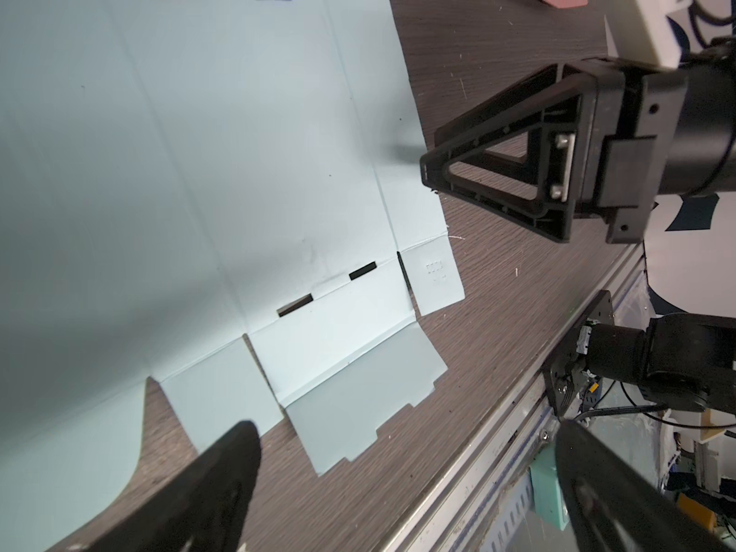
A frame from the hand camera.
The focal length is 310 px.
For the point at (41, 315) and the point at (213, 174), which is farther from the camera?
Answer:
the point at (213, 174)
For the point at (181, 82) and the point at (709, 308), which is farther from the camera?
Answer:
the point at (709, 308)
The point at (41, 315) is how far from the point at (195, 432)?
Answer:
0.074 metres
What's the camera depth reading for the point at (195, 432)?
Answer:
0.159 metres
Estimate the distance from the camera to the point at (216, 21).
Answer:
0.153 metres
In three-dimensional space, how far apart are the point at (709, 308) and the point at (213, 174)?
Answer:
0.773 metres
